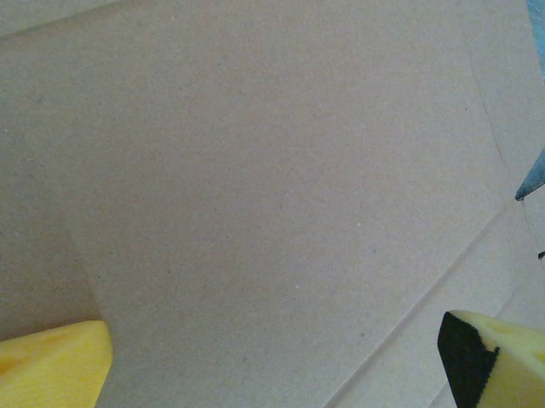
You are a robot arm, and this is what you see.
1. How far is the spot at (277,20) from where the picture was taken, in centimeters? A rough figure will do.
12 centimeters
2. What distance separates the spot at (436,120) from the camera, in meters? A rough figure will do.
0.17 meters
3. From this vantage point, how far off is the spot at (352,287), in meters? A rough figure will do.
0.14 meters
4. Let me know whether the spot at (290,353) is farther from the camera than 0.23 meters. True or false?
false
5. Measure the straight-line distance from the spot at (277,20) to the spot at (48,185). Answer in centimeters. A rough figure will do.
10 centimeters
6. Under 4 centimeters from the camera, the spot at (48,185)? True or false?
false
